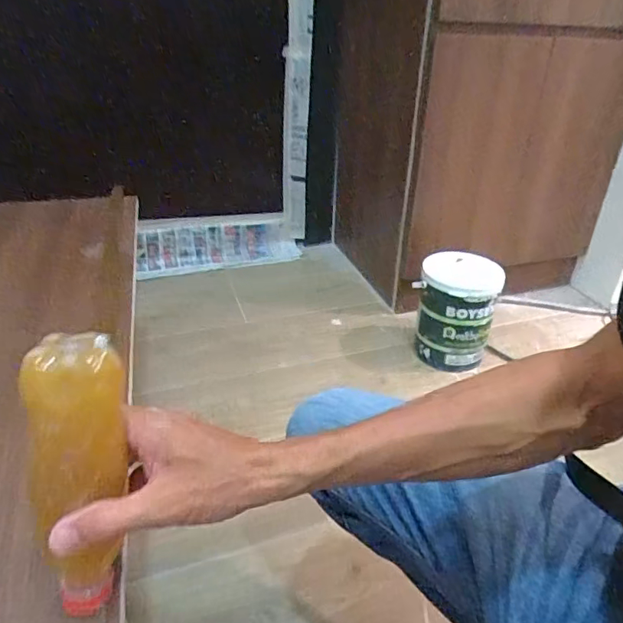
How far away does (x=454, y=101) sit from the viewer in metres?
1.096

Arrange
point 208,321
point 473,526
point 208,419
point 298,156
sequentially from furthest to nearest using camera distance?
1. point 298,156
2. point 208,321
3. point 208,419
4. point 473,526

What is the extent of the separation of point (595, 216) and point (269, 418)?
109.9 centimetres

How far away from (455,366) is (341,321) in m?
0.309

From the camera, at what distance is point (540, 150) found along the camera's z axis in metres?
1.297

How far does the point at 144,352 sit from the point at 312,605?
0.685 meters

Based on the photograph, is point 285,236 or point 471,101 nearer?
point 471,101

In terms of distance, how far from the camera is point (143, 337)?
1.227 meters

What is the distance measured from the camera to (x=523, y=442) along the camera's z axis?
34.8 centimetres

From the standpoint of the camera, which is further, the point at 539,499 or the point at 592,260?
the point at 592,260

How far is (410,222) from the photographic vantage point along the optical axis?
50.53 inches

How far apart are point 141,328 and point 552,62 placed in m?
1.175

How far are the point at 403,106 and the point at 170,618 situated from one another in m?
1.037

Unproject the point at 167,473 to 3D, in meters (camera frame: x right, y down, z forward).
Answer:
(-0.085, 0.096, 0.304)

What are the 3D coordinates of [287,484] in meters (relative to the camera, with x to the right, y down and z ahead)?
(-0.015, 0.110, 0.320)

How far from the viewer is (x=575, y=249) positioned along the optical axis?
141.3 centimetres

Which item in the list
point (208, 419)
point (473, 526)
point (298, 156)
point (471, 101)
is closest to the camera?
point (473, 526)

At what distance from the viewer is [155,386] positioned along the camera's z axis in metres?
1.037

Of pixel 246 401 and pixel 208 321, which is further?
pixel 208 321

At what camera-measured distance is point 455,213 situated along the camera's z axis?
1.302m

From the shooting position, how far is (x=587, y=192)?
138.2 centimetres

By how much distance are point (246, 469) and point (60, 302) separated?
95.7cm

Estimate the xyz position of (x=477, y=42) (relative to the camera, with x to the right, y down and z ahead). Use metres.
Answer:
(0.340, -0.551, 1.015)
